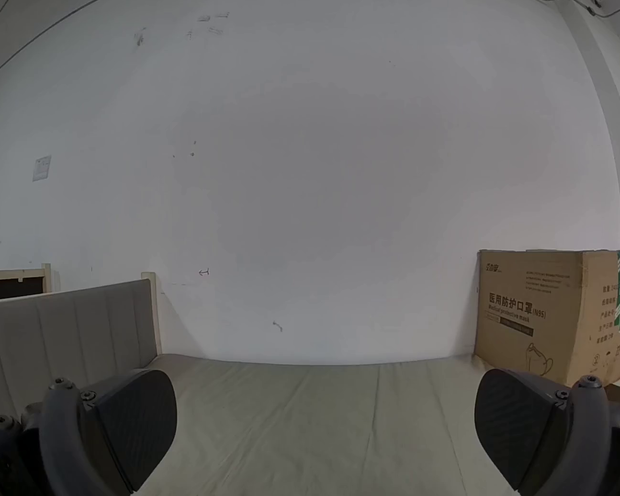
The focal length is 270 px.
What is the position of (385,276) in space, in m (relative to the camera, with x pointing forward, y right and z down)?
(1.125, 0.322, 0.121)

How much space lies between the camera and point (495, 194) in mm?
1091

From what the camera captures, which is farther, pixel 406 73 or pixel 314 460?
pixel 406 73

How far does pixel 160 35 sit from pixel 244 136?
1023 mm

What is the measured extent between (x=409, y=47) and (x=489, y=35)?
2.066 feet

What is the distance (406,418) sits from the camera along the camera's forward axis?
66.3 cm

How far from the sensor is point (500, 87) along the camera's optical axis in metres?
1.074

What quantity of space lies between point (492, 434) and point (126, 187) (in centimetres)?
154.2

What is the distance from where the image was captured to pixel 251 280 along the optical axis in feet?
3.780

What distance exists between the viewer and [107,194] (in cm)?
117.6

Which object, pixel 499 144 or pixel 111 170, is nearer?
pixel 499 144

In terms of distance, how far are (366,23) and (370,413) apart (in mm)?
1785

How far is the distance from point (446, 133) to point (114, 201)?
1703 mm

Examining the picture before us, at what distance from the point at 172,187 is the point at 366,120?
3.137ft

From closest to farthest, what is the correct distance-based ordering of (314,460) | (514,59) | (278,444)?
(314,460), (278,444), (514,59)

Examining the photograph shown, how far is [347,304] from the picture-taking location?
3.713 feet

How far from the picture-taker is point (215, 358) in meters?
1.154

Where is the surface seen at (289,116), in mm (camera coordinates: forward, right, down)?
(1145, -100, -602)

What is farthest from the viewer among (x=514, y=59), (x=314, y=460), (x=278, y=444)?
(x=514, y=59)

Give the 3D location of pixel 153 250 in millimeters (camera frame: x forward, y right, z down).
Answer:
(1168, -750, 16)

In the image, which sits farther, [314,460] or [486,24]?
[486,24]

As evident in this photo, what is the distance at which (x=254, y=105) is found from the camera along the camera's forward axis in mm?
1153

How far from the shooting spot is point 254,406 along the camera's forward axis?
76.1 cm
